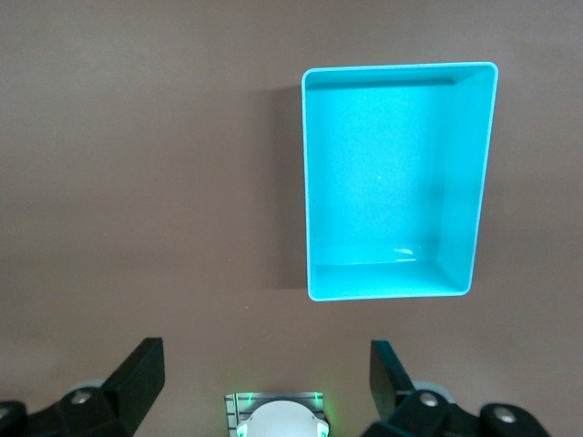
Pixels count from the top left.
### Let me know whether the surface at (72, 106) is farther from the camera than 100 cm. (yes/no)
No

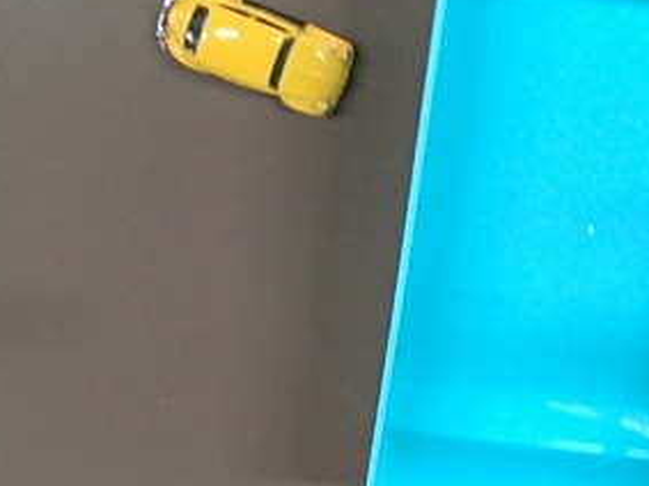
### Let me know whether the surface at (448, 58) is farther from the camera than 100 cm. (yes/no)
No

